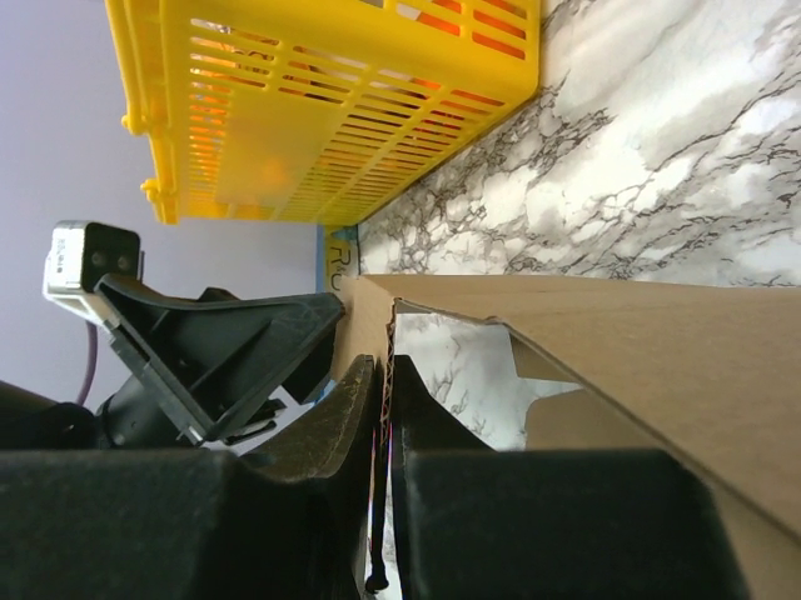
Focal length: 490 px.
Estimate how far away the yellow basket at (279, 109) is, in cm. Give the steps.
Actual span ≈ 24.4 cm
Edges: (128, 113), (508, 113)
Span in the image = 508 − 128 = 380 px
Depth = focal length × actual span / span in the image = 490 × 24.4 / 380 = 31.5 cm
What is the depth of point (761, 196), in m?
0.186
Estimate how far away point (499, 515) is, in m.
0.031
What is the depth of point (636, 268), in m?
0.236
